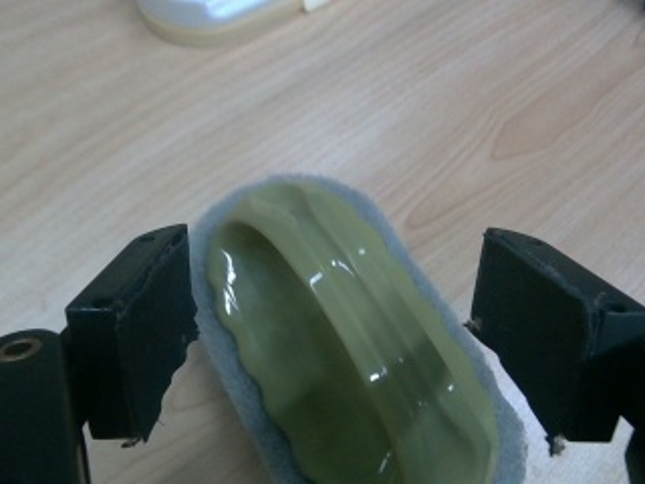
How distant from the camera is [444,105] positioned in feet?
0.72

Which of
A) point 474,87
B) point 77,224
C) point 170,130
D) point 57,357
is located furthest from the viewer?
point 474,87

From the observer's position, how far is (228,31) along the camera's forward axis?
217 mm

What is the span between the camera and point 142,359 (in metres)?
0.07

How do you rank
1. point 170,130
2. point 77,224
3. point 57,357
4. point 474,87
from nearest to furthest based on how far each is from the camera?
point 57,357 < point 77,224 < point 170,130 < point 474,87

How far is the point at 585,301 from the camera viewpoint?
2.81 inches

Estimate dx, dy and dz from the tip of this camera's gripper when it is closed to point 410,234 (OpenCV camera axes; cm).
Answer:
(3.5, -1.1, 7.5)

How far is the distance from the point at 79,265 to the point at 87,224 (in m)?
0.02

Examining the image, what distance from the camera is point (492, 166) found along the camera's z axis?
8.21 inches

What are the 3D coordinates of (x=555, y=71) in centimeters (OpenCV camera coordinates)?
(12.4, -9.1, 24.0)

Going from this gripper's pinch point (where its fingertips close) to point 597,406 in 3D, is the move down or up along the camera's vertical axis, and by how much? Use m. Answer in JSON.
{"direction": "down", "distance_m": 0.019}

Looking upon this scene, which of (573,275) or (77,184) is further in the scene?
(77,184)

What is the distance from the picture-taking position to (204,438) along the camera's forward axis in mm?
145

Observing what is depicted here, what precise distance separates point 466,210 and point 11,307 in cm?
18.8

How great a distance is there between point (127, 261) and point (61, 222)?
4.61 inches

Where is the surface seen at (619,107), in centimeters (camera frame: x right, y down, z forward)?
(15.3, -6.9, 23.4)

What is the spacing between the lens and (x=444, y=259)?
0.609 feet

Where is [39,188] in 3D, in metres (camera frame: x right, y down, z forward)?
(-0.120, -0.023, 0.177)

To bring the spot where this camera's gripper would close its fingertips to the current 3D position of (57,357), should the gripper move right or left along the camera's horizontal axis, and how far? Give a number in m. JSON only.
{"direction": "left", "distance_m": 0.041}

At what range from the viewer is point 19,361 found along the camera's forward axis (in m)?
0.06

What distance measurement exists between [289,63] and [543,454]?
20.1 centimetres

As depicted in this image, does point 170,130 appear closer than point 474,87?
Yes

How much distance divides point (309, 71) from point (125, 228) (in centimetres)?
11.9

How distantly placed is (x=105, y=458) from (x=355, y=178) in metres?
0.14

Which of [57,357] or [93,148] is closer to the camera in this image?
[57,357]

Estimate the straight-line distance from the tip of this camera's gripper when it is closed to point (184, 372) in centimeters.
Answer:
7.6

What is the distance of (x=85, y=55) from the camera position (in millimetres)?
210
